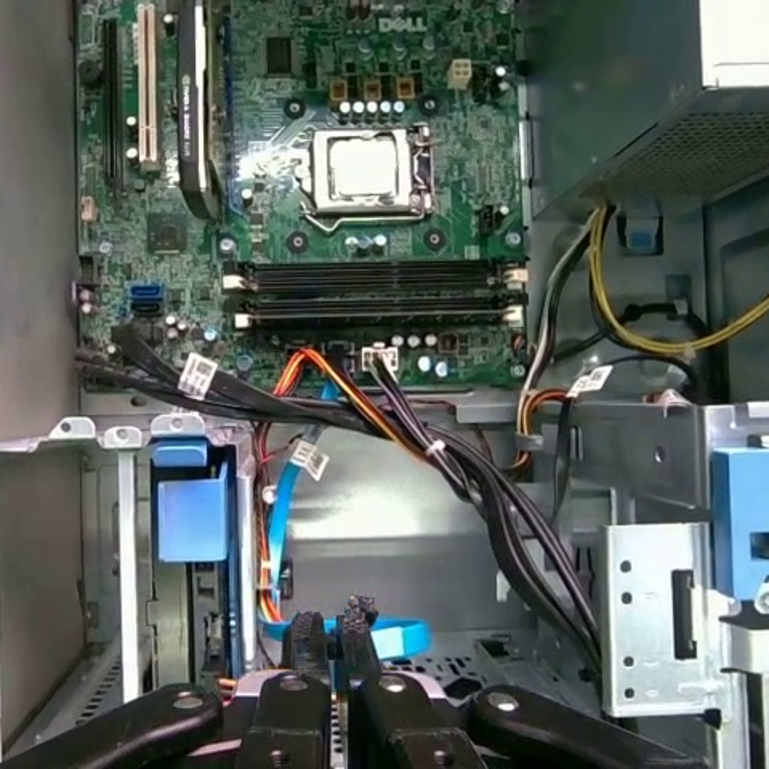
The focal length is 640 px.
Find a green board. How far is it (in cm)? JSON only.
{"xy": [284, 48], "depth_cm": 34.9}
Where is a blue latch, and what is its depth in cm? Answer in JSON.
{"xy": [758, 481], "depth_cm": 19.2}
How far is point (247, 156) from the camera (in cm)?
34.8
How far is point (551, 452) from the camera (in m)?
0.314
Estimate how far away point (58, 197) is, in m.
0.318
